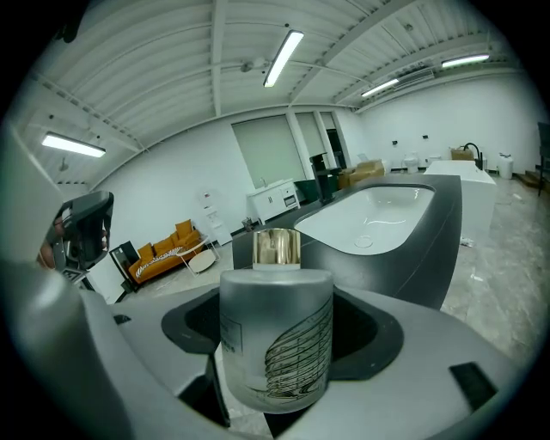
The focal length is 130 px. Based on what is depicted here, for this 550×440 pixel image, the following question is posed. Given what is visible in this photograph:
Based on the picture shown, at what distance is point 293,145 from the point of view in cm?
342.9

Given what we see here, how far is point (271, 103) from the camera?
2617 mm

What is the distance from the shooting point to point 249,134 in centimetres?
293.1

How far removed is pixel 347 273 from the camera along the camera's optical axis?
0.558 feet

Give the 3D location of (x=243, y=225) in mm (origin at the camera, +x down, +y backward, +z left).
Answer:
(102, -3215, 858)

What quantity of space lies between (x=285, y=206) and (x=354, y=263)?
2834 millimetres

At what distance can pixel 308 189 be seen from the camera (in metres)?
3.078

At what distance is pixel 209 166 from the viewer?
265.1 cm

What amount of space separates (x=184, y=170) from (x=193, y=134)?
883 millimetres

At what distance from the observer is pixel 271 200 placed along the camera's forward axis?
2.828 m

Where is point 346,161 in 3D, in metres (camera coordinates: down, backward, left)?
(-2.204, -4.154, -2.517)

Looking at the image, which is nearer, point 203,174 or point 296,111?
point 203,174

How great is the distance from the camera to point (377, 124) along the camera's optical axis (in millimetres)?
3322

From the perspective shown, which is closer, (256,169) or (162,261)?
(162,261)

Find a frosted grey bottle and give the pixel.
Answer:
(276, 336)

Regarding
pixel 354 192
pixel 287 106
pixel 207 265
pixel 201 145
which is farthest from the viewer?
pixel 287 106

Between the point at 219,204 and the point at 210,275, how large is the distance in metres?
1.696

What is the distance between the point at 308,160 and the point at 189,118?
3.190 metres
